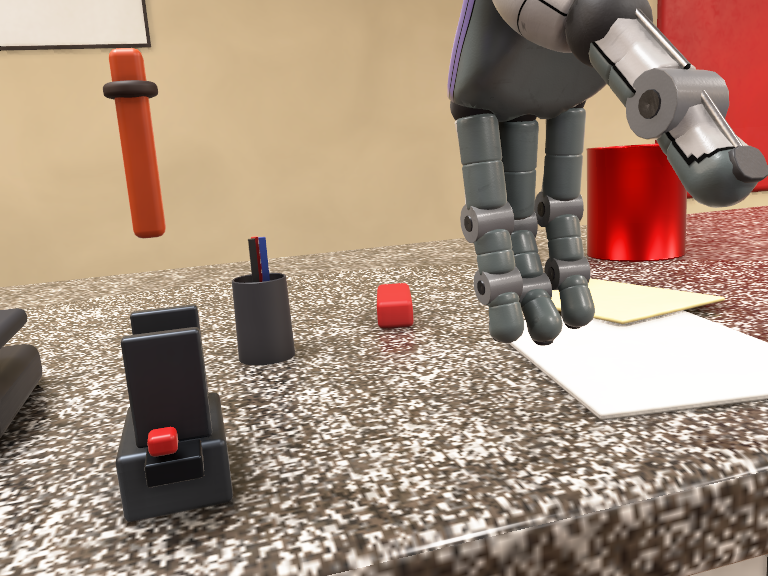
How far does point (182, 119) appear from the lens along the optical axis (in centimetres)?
201.1

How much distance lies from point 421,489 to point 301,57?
184.0cm

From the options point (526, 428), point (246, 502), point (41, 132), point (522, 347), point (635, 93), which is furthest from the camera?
point (41, 132)

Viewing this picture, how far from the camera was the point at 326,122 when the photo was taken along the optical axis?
7.003 ft

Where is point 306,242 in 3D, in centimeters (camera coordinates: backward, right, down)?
(-218.5, -25.6, -15.0)

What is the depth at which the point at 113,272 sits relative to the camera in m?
2.032

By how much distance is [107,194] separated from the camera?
1.988m

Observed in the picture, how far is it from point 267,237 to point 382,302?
130.4 centimetres

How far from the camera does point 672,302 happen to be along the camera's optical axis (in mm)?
904

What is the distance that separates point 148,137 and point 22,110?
1716mm

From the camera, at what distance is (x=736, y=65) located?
2512 millimetres

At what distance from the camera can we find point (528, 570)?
445mm

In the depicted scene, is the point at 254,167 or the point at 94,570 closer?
the point at 94,570

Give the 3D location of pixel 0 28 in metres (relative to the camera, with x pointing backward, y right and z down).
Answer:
(-1.828, -1.059, -0.716)

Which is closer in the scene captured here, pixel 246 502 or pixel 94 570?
pixel 94 570

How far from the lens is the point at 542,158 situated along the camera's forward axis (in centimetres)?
237.3

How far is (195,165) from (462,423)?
65.73 inches

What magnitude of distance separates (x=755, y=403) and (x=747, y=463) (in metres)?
0.117

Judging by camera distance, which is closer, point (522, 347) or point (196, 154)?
point (522, 347)

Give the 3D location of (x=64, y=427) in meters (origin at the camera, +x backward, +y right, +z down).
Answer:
(-0.643, -0.310, 0.135)

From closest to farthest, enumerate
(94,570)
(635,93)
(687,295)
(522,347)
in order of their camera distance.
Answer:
(635,93) → (94,570) → (522,347) → (687,295)

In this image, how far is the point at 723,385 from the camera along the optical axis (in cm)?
61.7

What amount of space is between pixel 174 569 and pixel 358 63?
1.943 m
